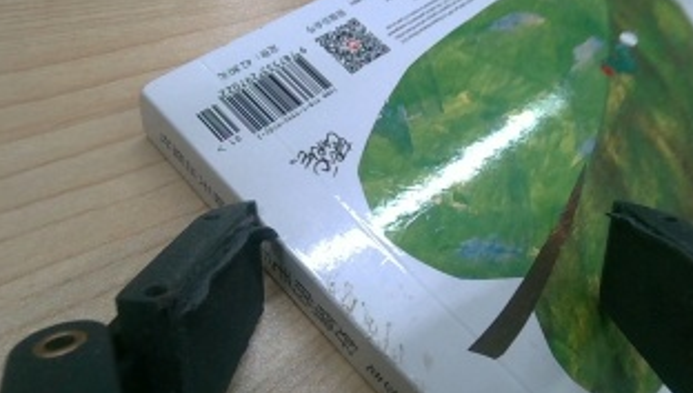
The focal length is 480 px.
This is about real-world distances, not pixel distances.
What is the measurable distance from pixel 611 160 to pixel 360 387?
7.8cm

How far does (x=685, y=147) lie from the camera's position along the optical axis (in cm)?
11.8

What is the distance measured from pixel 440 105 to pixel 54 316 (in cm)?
9.1

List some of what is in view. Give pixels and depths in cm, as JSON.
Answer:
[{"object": "book", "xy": [489, 125], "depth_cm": 10.9}]

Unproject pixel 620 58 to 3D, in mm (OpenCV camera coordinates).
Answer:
(79, -40, 134)

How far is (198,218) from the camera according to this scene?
85 mm

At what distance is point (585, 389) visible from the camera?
83 mm

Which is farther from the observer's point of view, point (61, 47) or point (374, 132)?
point (61, 47)

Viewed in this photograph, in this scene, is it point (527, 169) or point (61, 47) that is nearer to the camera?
point (527, 169)

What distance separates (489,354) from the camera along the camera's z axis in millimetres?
84

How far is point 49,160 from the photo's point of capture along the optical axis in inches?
4.49

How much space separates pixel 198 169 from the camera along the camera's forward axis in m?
0.098

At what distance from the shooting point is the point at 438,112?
109mm

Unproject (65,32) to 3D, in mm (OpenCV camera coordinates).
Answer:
(-76, -45, 136)

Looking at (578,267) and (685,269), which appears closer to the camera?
(685,269)

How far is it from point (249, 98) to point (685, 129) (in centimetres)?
11.2

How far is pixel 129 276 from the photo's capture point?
104 mm

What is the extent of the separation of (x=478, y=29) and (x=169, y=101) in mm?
83
